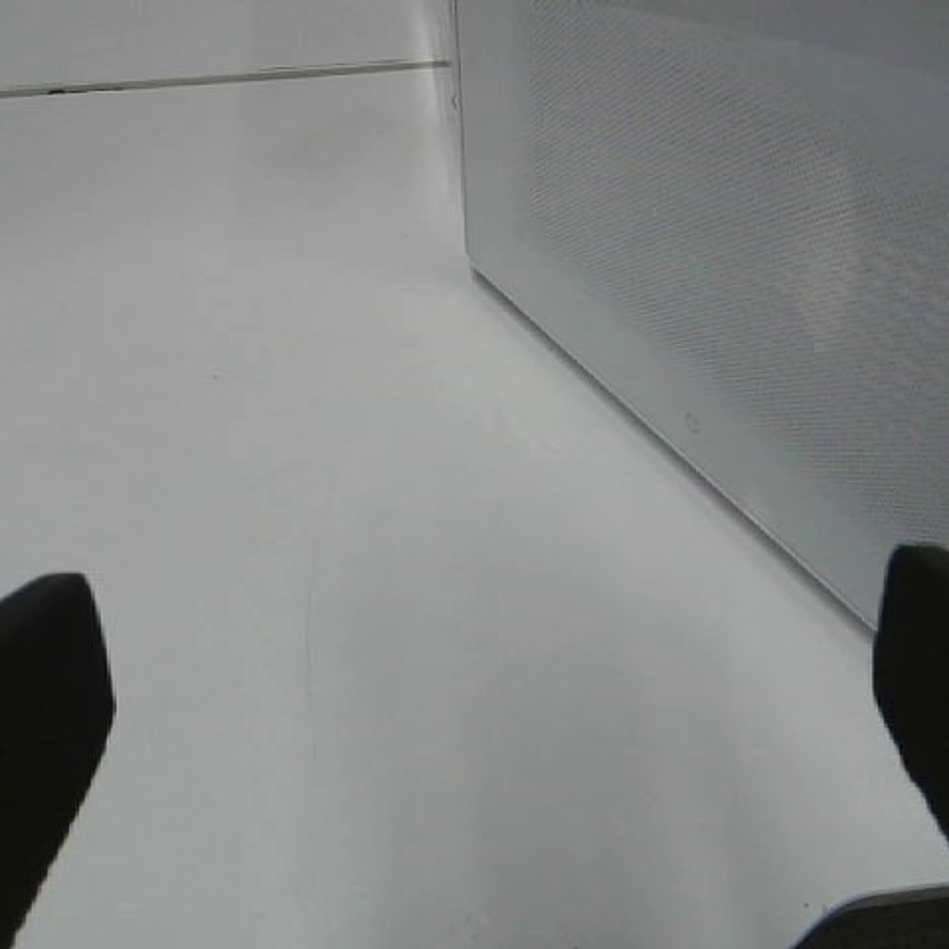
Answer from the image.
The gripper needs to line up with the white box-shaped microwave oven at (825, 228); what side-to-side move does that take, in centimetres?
right by 11.0 centimetres
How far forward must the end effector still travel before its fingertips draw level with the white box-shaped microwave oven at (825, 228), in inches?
8.5 inches
